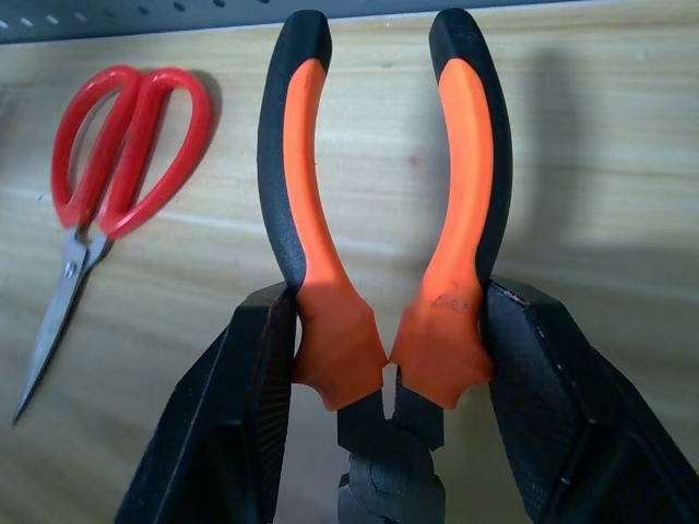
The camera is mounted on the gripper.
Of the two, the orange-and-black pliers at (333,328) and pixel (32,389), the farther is pixel (32,389).
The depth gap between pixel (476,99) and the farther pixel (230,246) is 7.9 centimeters.
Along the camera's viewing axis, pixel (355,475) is 8.4 centimeters out.
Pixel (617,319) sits 11.3 centimeters from the camera.
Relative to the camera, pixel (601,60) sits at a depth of 13.8 centimeters.
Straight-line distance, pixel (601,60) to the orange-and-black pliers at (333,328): 12.6 centimeters.
